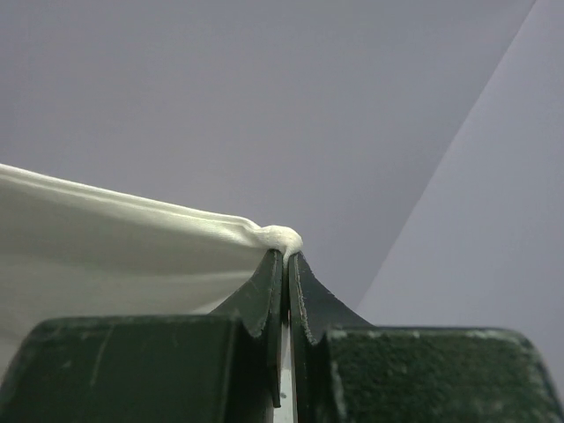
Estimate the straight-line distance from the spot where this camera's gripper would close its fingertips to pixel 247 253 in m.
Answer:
0.027

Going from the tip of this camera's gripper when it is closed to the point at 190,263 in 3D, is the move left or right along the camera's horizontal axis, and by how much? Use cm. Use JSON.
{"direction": "left", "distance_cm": 5.0}

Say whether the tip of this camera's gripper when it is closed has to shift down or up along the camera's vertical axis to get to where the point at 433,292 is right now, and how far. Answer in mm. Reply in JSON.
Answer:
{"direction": "down", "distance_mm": 115}

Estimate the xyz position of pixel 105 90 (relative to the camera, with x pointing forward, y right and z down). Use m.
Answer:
(0.465, -0.249, -0.172)

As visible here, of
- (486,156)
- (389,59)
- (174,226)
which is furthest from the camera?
(486,156)

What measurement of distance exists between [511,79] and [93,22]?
2.077ft

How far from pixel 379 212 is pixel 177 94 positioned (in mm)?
433

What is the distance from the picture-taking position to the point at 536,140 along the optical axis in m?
0.515

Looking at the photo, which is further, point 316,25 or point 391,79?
point 391,79

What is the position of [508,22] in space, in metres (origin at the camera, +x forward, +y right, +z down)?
(0.557, 0.358, -0.316)

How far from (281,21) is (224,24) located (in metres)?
0.076

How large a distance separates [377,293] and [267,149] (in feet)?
1.373

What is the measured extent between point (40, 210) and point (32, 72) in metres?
0.395

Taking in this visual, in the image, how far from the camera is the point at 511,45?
58.7 centimetres

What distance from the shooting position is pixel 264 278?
0.107 meters

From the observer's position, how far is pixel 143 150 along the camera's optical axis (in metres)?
0.524

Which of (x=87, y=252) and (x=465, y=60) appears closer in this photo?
(x=87, y=252)

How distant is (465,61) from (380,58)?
16.1 cm

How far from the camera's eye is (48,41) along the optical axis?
0.435 m

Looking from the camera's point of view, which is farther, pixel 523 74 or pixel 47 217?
pixel 523 74

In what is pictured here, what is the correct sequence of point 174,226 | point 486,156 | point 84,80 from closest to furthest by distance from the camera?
1. point 174,226
2. point 84,80
3. point 486,156

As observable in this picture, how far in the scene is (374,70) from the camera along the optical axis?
53.0 centimetres

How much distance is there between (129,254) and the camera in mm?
187

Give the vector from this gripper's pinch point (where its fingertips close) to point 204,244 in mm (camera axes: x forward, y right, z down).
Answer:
(25, -41, -4)

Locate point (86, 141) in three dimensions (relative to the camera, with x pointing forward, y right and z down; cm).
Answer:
(50.3, -29.6, -11.1)

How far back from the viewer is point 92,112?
1.578 ft

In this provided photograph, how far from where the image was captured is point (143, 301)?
0.195m
